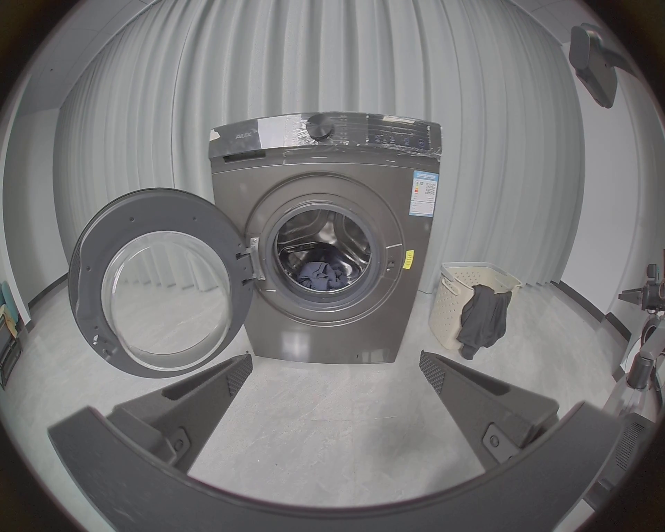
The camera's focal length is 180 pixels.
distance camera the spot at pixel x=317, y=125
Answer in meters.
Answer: approximately 0.330 m
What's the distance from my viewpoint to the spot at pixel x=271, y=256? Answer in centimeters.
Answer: approximately 49.2 cm
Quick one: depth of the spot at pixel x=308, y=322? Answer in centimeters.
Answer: approximately 58.2 cm
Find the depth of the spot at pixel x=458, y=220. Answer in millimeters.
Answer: approximately 964 mm
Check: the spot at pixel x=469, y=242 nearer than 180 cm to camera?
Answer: yes
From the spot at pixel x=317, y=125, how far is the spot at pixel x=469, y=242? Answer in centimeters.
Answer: approximately 110.6 cm
